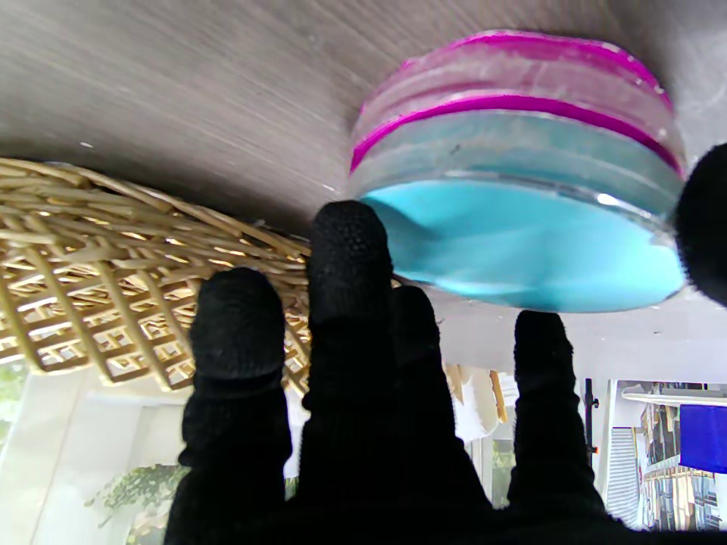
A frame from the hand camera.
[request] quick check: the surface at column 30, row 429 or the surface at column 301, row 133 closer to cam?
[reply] The surface at column 301, row 133
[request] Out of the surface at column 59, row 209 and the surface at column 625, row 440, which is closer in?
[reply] The surface at column 59, row 209
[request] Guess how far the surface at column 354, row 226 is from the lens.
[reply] 0.078m
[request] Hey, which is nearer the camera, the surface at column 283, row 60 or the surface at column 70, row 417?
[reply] The surface at column 283, row 60
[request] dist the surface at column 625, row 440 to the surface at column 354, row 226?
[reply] 2.316m
